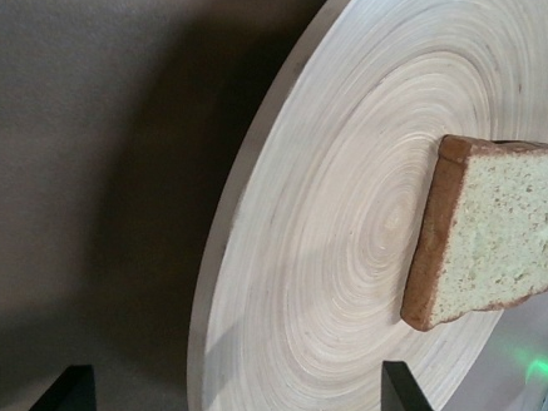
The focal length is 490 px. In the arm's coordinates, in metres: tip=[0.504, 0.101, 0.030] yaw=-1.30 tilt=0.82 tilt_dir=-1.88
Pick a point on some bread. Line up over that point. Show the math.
Bread: pixel (508, 203)
Where the gripper would land: (228, 362)
Error right in the picture ≈ 0.198 m
Error up in the picture ≈ -0.012 m (measured parallel to the ground, though from here the point appears above the landing spot)
Picture right, in the arm's axes = (cos(yaw), sin(yaw)) = (cos(-1.30), sin(-1.30)) = (0.267, -0.964)
Picture up, in the arm's axes = (-sin(yaw), cos(yaw)) = (0.964, 0.267)
Move = error right × picture right + error up × picture up = 0.198 × (0.267, -0.964) + (-0.012) × (0.964, 0.267) = (0.041, -0.194) m
Goal = tip + move = (0.504, 0.101) + (0.041, -0.194) = (0.545, -0.093) m
Length of the move = √(0.041² + (-0.194)²) = 0.198 m
Already lined up (within 0.02 m)? 0.198 ≥ 0.02, so no
